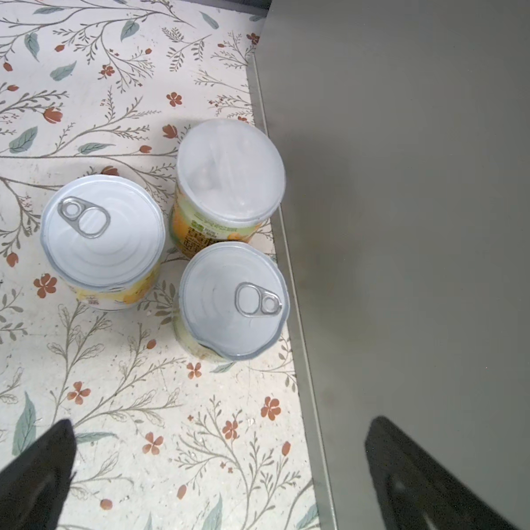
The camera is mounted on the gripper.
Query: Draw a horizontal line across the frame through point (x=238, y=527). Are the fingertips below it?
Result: No.
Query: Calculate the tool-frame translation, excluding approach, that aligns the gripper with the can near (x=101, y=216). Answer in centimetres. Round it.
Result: The gripper should go 7 cm left and 3 cm up.
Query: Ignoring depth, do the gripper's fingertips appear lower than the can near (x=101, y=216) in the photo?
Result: Yes.
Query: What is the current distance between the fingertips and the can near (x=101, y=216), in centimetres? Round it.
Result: 15 cm in a straight line.
